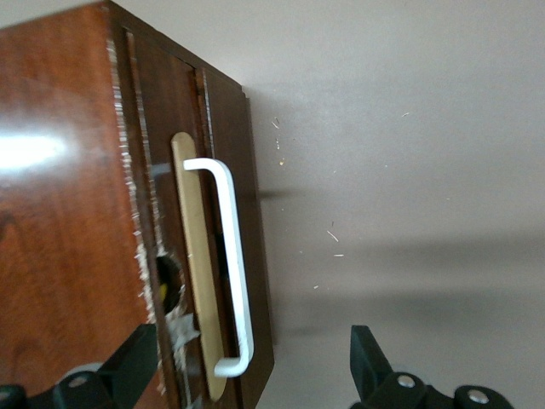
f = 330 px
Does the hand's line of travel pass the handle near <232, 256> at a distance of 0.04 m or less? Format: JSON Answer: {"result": true}
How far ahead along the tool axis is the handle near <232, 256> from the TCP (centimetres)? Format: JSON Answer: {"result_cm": 7.1}
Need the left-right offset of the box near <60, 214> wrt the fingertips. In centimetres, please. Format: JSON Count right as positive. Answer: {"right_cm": -12.6}
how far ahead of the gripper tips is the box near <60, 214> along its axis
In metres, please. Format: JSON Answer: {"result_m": 0.048}
